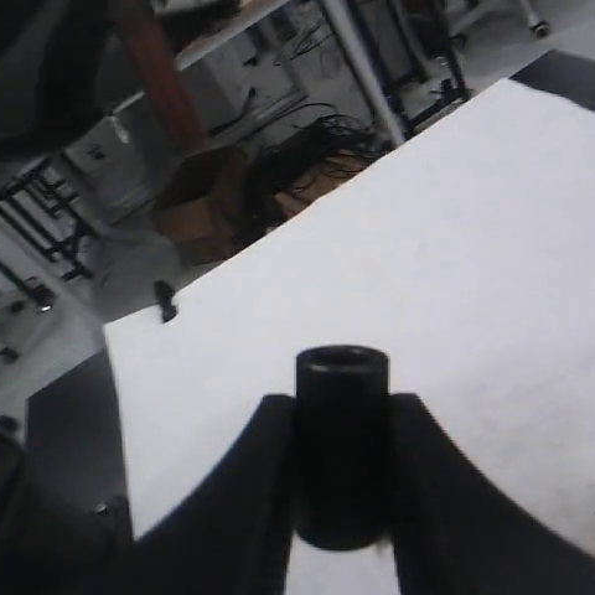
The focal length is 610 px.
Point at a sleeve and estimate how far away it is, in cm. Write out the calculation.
Pixel: (341, 439)
Endpoints: (343, 345), (343, 550)
Span in the image = 550 - 345 = 205 px
Real span: about 3.5 cm
Depth = focal length * real span / span in the image = 610 * 3.5 / 205 = 10.4 cm
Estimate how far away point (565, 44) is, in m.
2.16
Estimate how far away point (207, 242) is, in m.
2.15
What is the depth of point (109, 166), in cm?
344.4
